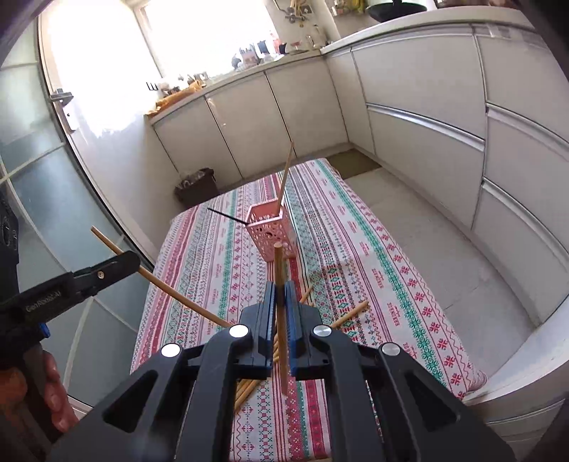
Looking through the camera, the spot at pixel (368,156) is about 130.5 centimetres away.
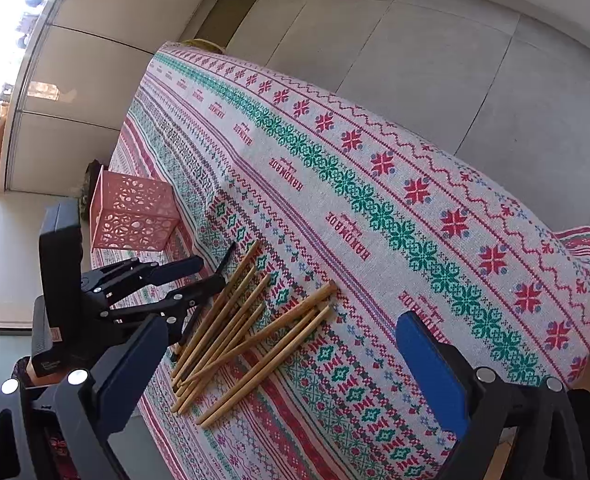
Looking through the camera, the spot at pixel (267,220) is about 22.7 centimetres away.
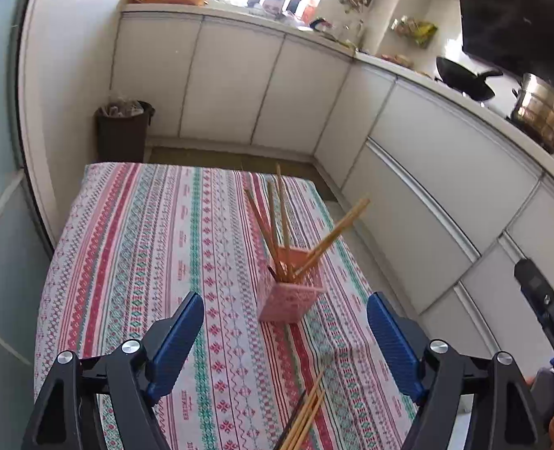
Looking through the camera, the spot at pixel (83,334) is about 25.0 centimetres away.
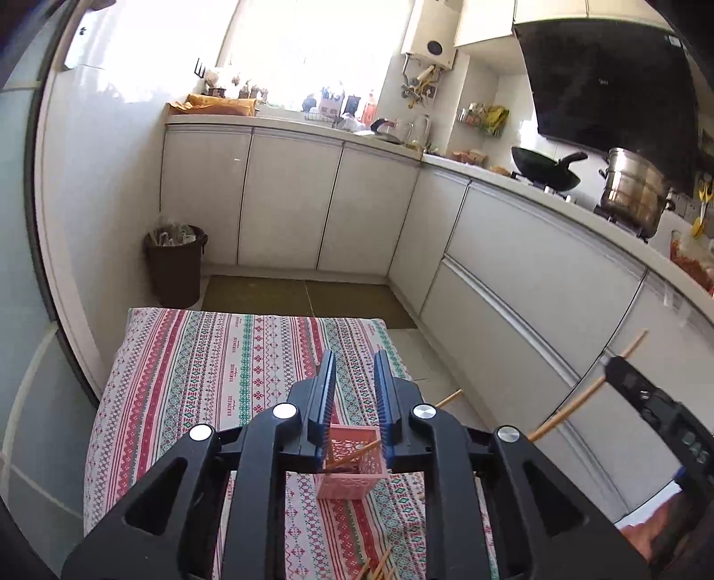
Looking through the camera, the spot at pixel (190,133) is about 84.4 centimetres away.
